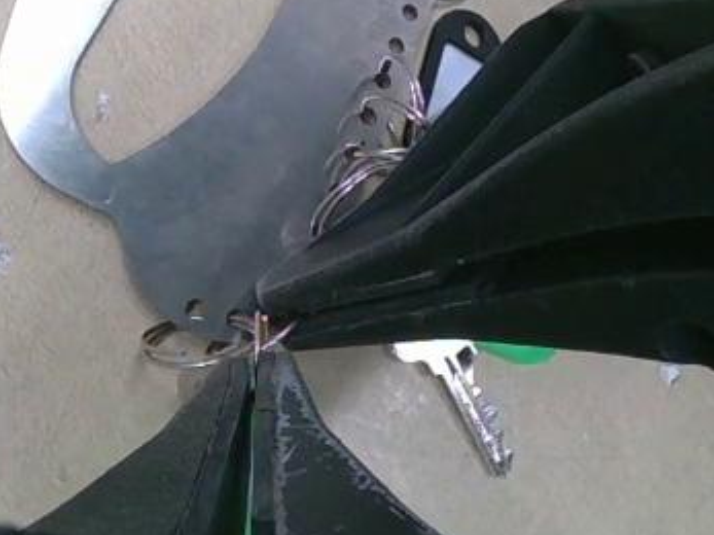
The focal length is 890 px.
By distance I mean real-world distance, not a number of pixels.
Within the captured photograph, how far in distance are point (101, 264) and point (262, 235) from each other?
1.34 inches

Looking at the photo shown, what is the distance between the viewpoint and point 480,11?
0.727 ft

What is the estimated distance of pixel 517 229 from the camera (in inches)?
5.03

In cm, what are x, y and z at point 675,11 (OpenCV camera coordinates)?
(4.4, -3.5, 12.3)

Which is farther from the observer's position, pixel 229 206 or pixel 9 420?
pixel 229 206

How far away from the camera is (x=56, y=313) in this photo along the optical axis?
16.4 cm

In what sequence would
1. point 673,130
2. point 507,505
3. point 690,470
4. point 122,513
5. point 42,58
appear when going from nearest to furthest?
point 122,513 < point 673,130 < point 42,58 < point 507,505 < point 690,470

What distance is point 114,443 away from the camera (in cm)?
16.5

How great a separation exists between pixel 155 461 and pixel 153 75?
0.350ft

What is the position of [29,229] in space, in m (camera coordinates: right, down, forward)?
(-0.062, -0.007, 0.164)

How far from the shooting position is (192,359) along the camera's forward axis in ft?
0.571

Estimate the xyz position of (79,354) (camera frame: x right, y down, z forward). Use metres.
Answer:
(-0.052, 0.016, 0.164)

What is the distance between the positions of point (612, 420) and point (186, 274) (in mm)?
110

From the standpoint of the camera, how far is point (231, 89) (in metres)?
0.187

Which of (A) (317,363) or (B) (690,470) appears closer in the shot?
(A) (317,363)

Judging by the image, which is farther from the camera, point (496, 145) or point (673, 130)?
point (496, 145)

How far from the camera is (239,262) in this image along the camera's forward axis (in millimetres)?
182

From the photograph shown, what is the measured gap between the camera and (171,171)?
0.178m

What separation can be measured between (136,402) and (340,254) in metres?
0.050

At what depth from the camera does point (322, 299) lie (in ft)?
0.514

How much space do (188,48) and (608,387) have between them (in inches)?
5.00

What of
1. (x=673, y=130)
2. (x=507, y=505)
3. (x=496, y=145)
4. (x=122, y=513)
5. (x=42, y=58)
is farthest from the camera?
(x=507, y=505)

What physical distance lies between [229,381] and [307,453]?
0.099ft
